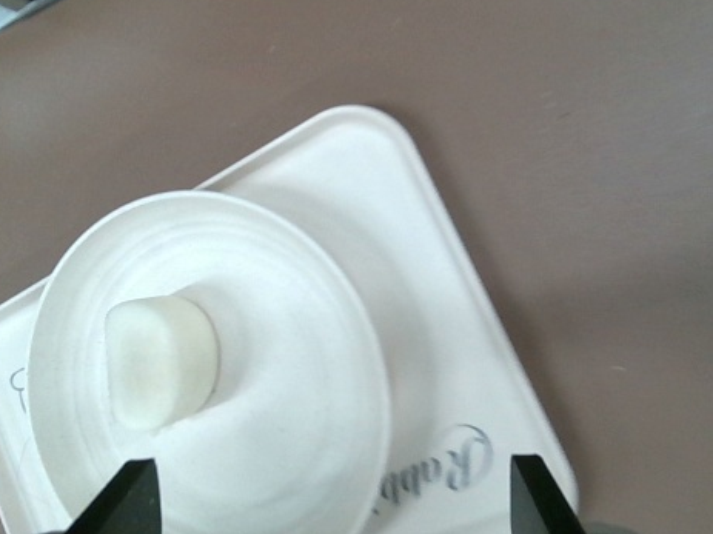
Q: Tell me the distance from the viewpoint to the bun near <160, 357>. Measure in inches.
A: 10.4in
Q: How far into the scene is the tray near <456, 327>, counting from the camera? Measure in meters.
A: 0.265m
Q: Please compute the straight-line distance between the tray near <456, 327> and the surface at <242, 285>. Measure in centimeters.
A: 10.7cm
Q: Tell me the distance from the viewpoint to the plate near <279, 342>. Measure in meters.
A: 0.293m
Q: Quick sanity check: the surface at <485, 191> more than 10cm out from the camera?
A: yes
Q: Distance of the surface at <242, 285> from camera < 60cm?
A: yes
